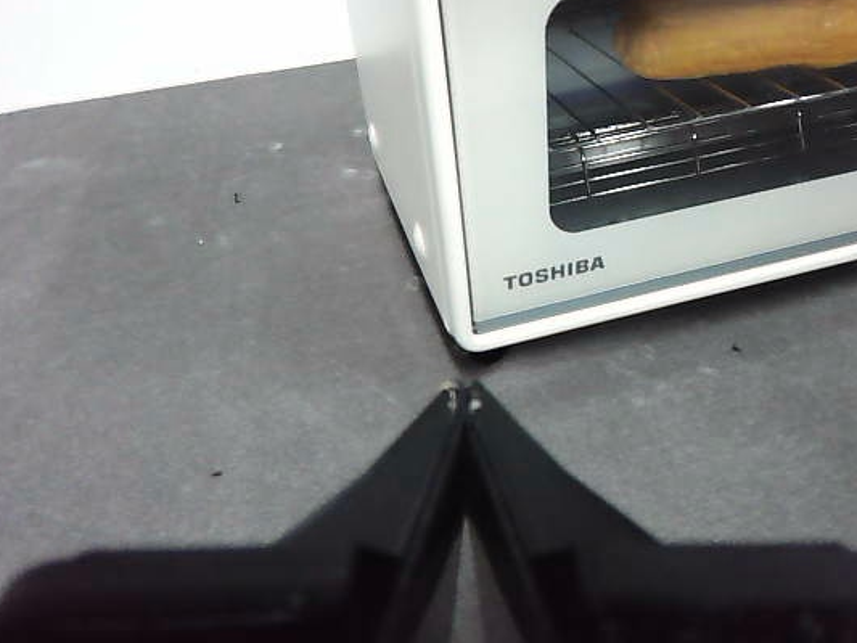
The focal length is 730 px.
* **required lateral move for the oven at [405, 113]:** left
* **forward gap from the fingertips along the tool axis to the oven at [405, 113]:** 0.17 m
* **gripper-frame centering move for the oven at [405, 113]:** left: 0.02 m, then up: 0.03 m
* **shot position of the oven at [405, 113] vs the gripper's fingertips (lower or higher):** higher
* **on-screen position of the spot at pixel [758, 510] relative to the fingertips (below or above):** below
